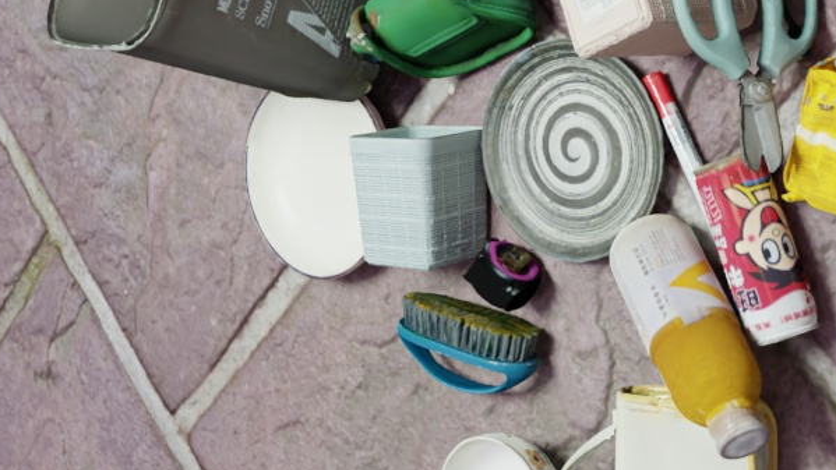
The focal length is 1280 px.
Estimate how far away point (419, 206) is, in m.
1.034
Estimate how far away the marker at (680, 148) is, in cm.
96.0
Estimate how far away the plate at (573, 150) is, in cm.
102.1
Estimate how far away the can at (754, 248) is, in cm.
91.1
